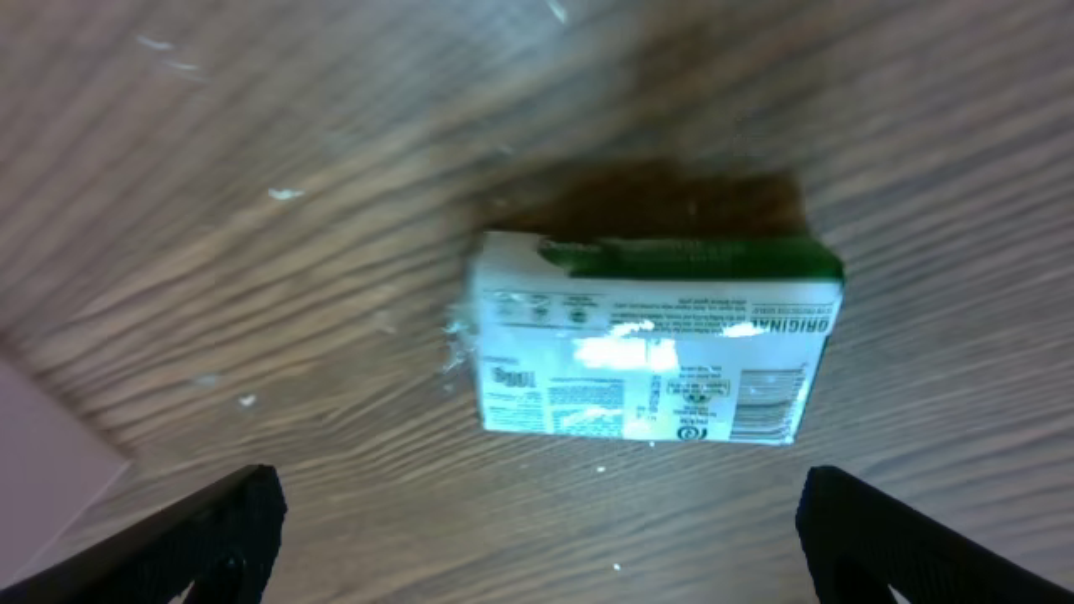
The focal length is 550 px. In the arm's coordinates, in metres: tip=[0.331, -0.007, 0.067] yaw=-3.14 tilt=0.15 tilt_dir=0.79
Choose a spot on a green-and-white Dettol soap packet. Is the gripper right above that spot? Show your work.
Green-and-white Dettol soap packet: at (655, 336)
Going straight down, the gripper lands at: (552, 349)
Error right in the image: about 0.024 m
Error up in the image: about 0.006 m
Image right, in the arm's axes = (cos(yaw), sin(yaw)) = (cos(-3.14), sin(-3.14)) = (-1.000, -0.002)
Image up, in the arm's axes = (-sin(yaw), cos(yaw)) = (0.002, -1.000)
Move = error right * image right + error up * image up = 0.024 * (-1.000, -0.002) + 0.006 * (0.002, -1.000) = (-0.024, -0.006) m
Target = tip + move = (0.331, -0.007) + (-0.024, -0.006) = (0.307, -0.013) m
Distance to move = sqrt((-0.024)^2 + (-0.006)^2) = 0.025 m
Lined up (within 0.02 m)? 0.025 >= 0.02, so no
